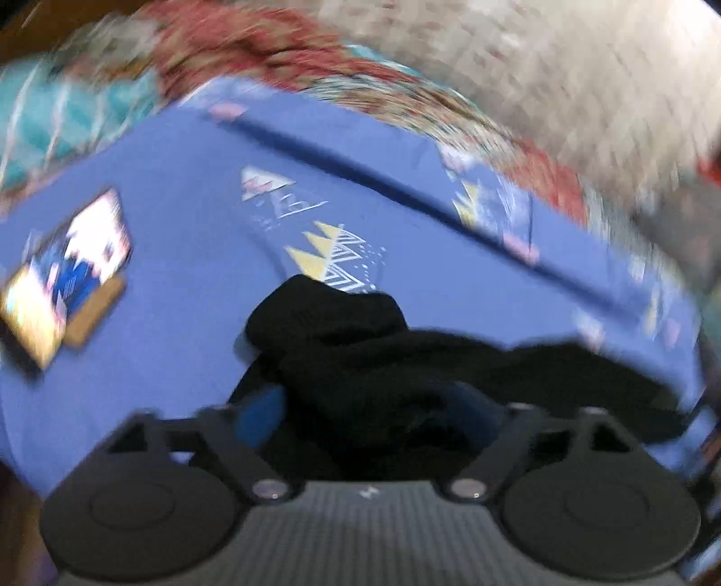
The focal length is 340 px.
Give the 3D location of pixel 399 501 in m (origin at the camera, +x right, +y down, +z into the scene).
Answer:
(0.006, 0.036, 0.059)

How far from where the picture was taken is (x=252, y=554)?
0.043 metres

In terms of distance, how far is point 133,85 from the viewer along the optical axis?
0.388m

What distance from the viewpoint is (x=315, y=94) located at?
0.602m

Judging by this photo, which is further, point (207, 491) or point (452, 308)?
point (452, 308)

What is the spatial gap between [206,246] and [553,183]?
0.774m

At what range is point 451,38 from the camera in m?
0.906

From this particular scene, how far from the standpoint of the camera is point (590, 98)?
2.988 feet

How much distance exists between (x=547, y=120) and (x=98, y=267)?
1435 mm

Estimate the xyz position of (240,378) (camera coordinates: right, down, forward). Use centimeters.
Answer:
(-9.3, 4.6, 22.4)

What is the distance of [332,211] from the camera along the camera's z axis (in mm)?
438

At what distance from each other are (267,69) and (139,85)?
33.2 centimetres

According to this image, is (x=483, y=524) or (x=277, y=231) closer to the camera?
(x=483, y=524)

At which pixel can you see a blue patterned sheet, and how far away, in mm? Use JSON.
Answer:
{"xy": [180, 270], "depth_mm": 272}

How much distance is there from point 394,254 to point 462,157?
326 mm

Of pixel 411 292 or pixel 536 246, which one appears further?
pixel 536 246

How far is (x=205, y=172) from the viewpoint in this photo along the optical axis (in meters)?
0.390

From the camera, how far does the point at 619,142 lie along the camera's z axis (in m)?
0.977

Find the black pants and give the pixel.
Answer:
(360, 360)
